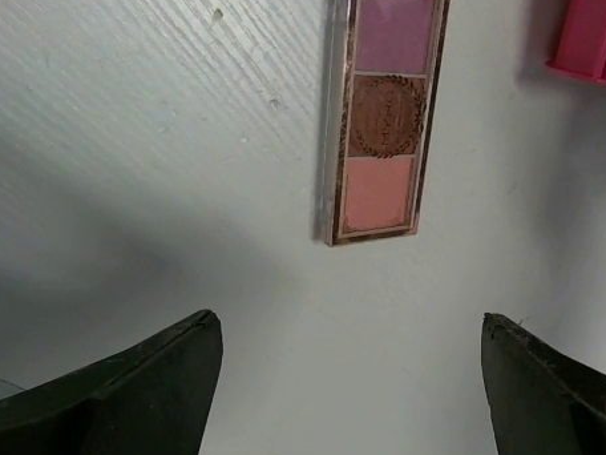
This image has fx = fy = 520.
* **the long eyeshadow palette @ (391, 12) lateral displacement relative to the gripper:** right: 1.3 cm
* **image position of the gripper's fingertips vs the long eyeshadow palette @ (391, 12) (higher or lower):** lower
